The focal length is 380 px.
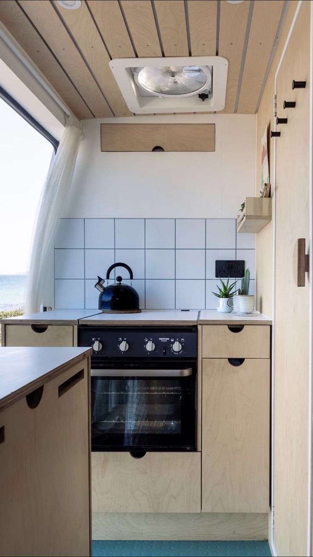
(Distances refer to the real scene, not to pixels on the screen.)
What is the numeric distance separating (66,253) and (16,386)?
167 cm

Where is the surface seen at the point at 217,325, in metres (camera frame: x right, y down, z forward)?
(0.27, 0.21, 1.72)

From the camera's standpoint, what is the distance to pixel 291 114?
969mm

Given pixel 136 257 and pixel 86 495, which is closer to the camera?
pixel 86 495

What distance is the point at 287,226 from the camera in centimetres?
108

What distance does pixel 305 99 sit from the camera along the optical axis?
0.85m

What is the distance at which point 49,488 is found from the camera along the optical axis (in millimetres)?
840

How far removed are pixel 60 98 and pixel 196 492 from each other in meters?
2.00

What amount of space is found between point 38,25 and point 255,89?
1088 mm

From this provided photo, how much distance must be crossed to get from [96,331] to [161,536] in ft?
2.85

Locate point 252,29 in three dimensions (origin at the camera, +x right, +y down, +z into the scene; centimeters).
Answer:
(18, -46, 72)

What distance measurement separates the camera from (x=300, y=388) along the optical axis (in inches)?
38.6

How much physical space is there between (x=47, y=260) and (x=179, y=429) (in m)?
1.15

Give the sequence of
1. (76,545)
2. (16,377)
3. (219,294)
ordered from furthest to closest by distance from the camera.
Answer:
(219,294), (76,545), (16,377)

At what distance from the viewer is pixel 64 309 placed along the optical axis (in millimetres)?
2301

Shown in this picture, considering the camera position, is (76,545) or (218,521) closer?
(76,545)

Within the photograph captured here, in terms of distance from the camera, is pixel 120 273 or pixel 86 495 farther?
pixel 120 273

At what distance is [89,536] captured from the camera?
3.49 feet

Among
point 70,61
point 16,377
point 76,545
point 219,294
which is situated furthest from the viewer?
point 219,294

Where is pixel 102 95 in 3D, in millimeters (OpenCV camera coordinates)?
(-277, -933, 1964)

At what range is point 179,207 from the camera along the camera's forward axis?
2.27 m

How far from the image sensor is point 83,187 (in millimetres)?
2307

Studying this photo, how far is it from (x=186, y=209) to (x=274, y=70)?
1.24 metres
